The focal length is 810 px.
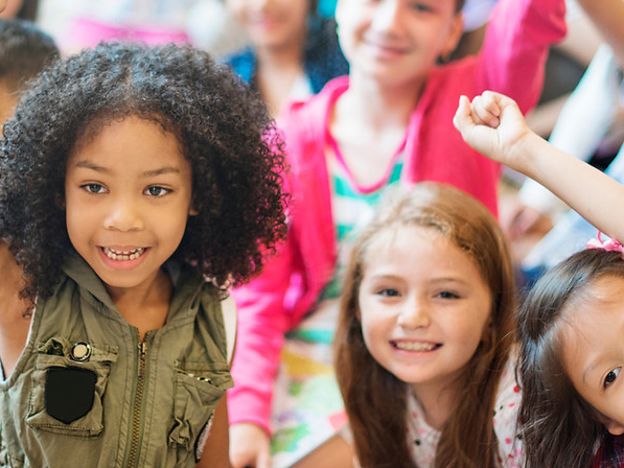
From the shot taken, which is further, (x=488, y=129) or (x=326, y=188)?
(x=326, y=188)

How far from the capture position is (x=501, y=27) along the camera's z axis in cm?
138

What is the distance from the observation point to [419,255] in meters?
1.11

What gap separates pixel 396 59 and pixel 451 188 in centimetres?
31

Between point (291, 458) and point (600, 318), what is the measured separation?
0.52 metres

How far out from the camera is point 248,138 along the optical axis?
3.28 feet

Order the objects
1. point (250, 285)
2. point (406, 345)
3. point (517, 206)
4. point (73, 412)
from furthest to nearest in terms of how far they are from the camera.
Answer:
point (517, 206), point (250, 285), point (406, 345), point (73, 412)

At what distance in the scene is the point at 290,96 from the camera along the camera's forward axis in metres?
1.95

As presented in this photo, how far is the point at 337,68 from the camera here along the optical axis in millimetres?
1930

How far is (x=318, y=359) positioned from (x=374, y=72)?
517 mm

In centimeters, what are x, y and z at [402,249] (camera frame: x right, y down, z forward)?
(12, 2, 112)

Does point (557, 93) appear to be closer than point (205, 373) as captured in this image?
No

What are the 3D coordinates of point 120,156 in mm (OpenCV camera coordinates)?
(-216, -88, 901)

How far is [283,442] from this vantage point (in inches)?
49.8

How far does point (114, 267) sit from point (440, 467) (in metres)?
0.53

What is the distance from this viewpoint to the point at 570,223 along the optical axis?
65.1 inches

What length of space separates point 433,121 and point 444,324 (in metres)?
0.47

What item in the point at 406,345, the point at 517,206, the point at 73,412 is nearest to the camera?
the point at 73,412

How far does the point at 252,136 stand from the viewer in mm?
1004

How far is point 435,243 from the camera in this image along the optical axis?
3.64 ft

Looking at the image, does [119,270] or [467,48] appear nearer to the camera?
[119,270]

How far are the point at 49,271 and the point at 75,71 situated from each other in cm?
24

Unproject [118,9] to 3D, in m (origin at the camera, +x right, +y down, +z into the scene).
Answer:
(-0.52, -0.60, 2.14)
